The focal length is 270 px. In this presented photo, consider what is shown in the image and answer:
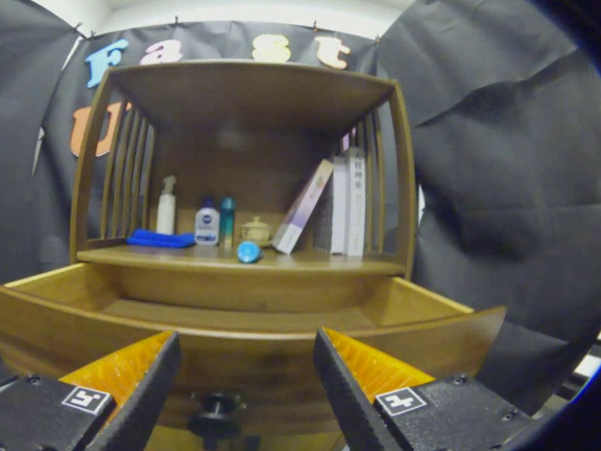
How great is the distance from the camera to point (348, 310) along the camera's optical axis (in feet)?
1.51

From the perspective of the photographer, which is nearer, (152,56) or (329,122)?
(329,122)

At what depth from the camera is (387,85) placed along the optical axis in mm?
431

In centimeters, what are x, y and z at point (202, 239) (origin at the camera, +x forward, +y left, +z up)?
(63.6, 24.2, -4.1)

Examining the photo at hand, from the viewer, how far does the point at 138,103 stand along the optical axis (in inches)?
18.27

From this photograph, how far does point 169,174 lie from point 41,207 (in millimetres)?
765

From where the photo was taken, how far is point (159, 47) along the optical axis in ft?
2.83

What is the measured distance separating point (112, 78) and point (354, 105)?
50.8 cm

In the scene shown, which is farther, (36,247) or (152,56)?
(152,56)

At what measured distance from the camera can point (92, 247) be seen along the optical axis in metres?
0.35

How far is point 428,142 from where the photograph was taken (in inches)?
38.28

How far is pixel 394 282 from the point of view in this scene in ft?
1.27

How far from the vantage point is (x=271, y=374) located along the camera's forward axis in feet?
0.54

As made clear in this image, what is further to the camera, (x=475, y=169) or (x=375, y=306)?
(x=475, y=169)

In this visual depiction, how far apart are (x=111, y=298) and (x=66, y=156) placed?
35.61 inches

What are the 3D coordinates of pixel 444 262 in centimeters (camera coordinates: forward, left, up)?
(90.9, -56.1, -15.4)

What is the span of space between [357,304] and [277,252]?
19.8 centimetres

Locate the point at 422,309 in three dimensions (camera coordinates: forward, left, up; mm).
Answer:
(302, -162, -120)

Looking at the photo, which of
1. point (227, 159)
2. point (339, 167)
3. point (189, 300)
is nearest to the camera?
point (189, 300)

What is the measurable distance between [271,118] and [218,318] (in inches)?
20.99

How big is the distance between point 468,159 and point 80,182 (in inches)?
42.65

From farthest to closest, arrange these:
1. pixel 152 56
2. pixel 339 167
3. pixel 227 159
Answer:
pixel 152 56 → pixel 227 159 → pixel 339 167

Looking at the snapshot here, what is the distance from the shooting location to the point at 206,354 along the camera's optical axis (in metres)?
0.15
